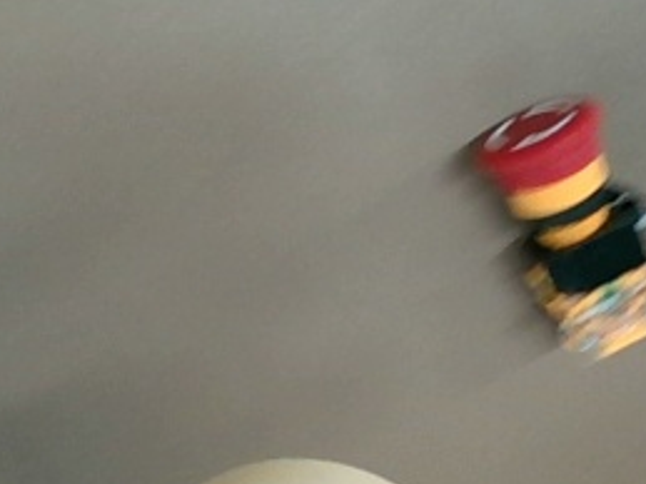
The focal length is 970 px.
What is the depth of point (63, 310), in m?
0.305
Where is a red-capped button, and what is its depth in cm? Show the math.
Position in the image: (549, 140)
Edge pixels: (477, 160), (601, 130)
Size in the image = √((601 - 477)² + (160 - 130)²) = 128 px
True size ≈ 3.8 cm
Distance from the camera = focal length · true size / size in the image = 970 · 3.8 / 128 = 28.8 cm
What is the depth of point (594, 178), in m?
0.291
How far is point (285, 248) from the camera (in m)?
0.311
